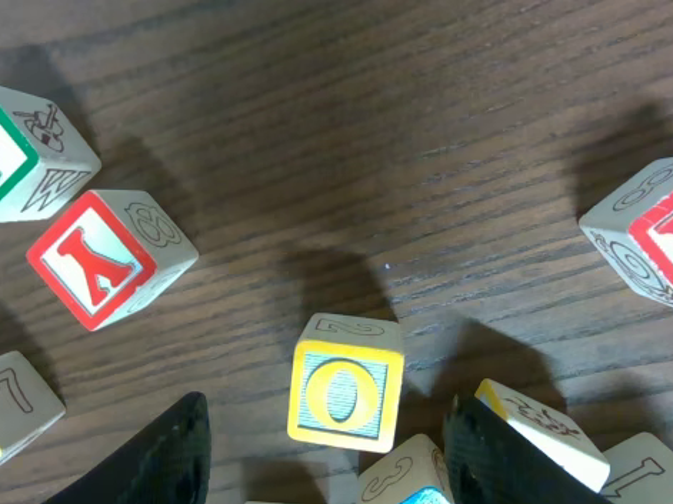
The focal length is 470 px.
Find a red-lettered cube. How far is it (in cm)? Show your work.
Pixel: (115, 252)
Endpoints: (60, 298), (160, 210)
Size in the image = sqrt((160 - 60)^2 + (298 - 210)^2) = 133 px
Actual size: about 3.9 cm
Depth = focal length * actual size / size in the image = 470 * 3.9 / 133 = 13.8 cm
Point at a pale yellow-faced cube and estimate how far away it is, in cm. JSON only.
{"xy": [543, 426], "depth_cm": 12.5}
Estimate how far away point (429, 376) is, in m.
0.15
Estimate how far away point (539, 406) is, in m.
0.14
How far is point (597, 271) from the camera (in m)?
0.14
